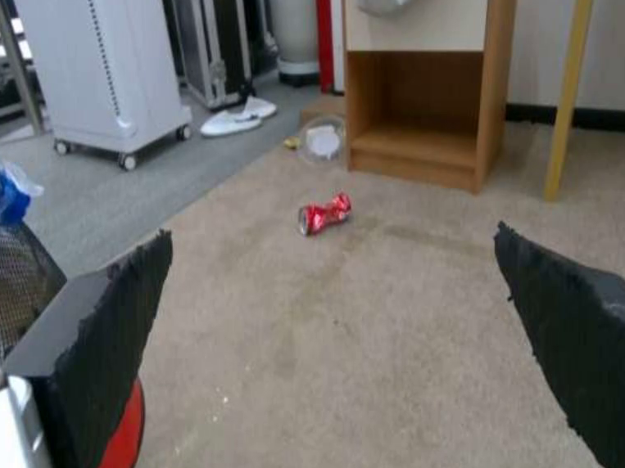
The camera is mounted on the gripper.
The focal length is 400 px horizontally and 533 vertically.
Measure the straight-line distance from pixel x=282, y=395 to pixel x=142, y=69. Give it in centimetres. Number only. 122.3
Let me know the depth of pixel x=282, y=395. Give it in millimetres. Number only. 645
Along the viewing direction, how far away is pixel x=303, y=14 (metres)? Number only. 2.012
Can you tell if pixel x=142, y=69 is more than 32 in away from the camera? yes
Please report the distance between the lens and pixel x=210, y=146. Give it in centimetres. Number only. 160.4
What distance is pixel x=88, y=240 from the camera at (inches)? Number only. 44.7
